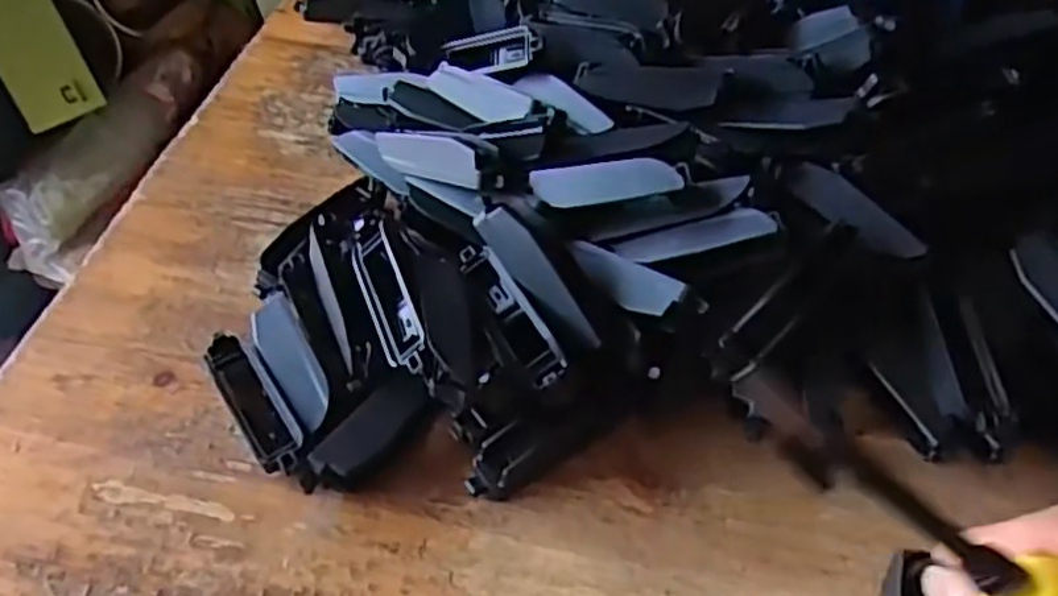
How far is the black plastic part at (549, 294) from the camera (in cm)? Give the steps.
Edges: (496, 207), (587, 349)
Real span ≈ 6.4 cm
Span in the image = √((587 − 496)² + (349 − 207)²) = 169 px
Focal length ≈ 810 px
Distance from the camera = focal length × real span ÷ span in the image = 810 × 6.4 ÷ 169 = 30.7 cm
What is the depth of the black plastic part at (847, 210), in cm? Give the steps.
Edges: (790, 166), (915, 257)
Real span ≈ 6.3 cm
Span in the image = √((915 − 790)² + (257 − 166)²) = 155 px
Distance from the camera = focal length × real span ÷ span in the image = 810 × 6.3 ÷ 155 = 32.9 cm
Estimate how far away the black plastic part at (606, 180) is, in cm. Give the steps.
Edges: (533, 193), (681, 175)
Real span ≈ 5.9 cm
Span in the image = √((681 − 533)² + (193 − 175)²) = 149 px
Distance from the camera = focal length × real span ÷ span in the image = 810 × 5.9 ÷ 149 = 32.1 cm
